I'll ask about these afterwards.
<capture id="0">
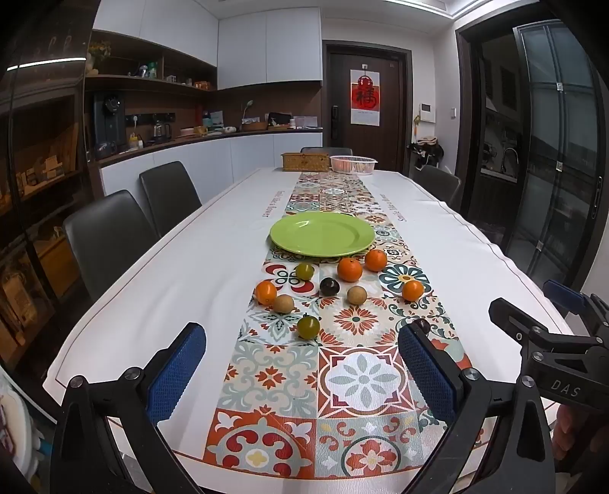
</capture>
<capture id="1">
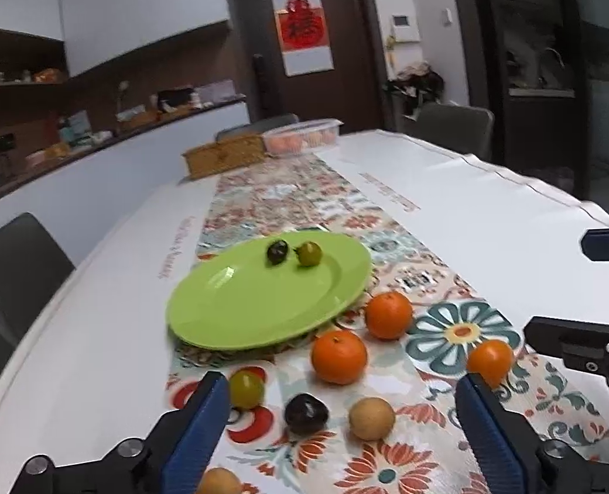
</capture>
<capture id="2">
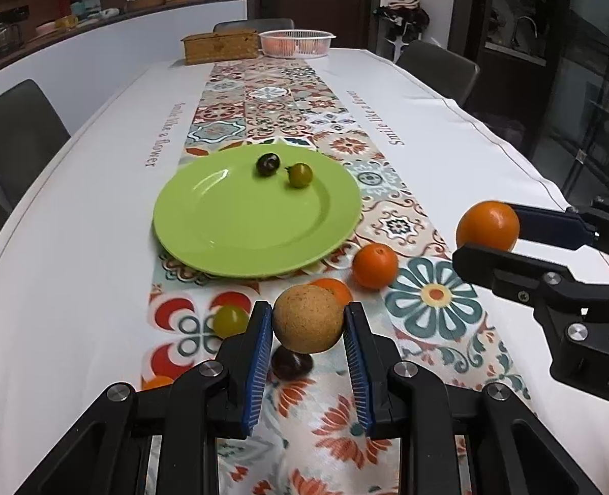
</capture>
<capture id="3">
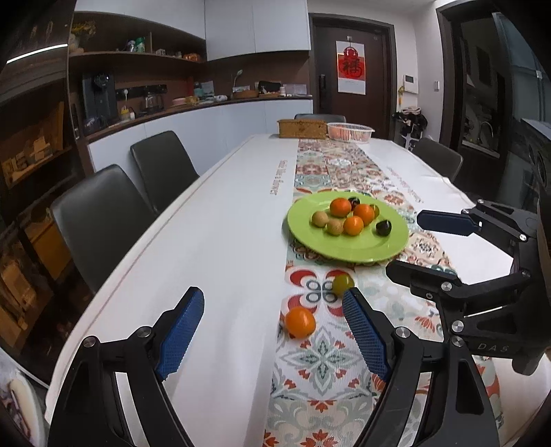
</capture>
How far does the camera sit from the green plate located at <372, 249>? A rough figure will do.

30 cm.

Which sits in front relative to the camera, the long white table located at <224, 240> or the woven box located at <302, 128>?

Pretty sure it's the long white table.

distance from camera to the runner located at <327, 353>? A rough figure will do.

Roughly 19 cm.

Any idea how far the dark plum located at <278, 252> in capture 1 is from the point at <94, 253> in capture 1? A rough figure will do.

It comes to 53 cm.

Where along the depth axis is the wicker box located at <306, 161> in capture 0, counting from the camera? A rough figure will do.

Around 121 cm.

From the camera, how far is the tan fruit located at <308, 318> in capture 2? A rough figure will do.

11 cm.

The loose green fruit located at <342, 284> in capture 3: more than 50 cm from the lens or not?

No.

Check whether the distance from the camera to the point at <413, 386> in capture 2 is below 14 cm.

Yes.

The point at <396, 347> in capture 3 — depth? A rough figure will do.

About 7 cm.

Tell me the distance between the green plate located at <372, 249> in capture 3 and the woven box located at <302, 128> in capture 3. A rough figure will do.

Close to 93 cm.

